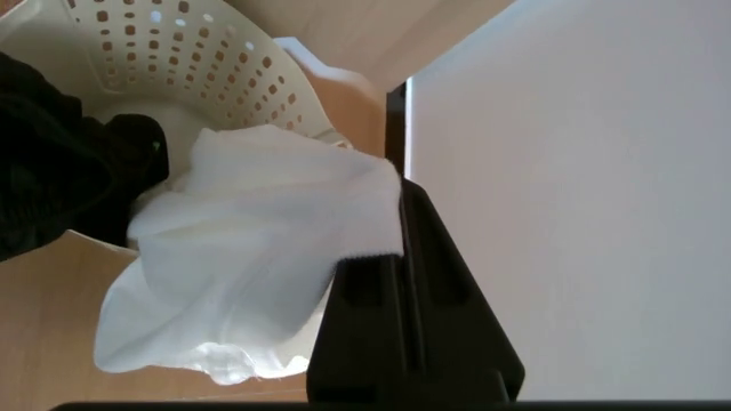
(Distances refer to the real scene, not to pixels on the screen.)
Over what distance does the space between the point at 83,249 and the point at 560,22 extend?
968 mm

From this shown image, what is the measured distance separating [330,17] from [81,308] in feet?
2.549

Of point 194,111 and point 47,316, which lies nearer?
point 47,316

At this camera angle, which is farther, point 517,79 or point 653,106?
point 517,79

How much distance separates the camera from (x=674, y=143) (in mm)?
523

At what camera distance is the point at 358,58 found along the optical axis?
3.276 feet

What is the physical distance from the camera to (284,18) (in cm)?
87.2

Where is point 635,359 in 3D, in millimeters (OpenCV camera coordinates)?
(388, 219, 526)

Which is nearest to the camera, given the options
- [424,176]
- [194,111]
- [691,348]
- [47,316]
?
[691,348]

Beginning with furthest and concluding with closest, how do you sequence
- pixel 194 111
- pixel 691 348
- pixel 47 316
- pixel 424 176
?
pixel 424 176 → pixel 194 111 → pixel 47 316 → pixel 691 348

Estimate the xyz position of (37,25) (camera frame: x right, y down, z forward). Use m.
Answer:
(-0.402, -0.222, 0.452)

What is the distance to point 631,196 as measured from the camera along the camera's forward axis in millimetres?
558

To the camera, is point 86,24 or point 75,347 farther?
point 75,347

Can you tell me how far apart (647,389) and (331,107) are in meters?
0.851

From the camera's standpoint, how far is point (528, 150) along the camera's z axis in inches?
28.18

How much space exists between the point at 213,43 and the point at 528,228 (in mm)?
653

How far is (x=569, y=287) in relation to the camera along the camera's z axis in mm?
614

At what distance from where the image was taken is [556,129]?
2.205 feet

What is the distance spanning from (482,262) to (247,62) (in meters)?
0.593

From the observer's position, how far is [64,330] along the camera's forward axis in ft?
2.020

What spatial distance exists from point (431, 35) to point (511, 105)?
0.276 metres

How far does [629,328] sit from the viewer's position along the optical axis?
53.6cm

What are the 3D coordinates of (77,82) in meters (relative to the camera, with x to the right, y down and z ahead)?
(-0.452, -0.194, 0.579)
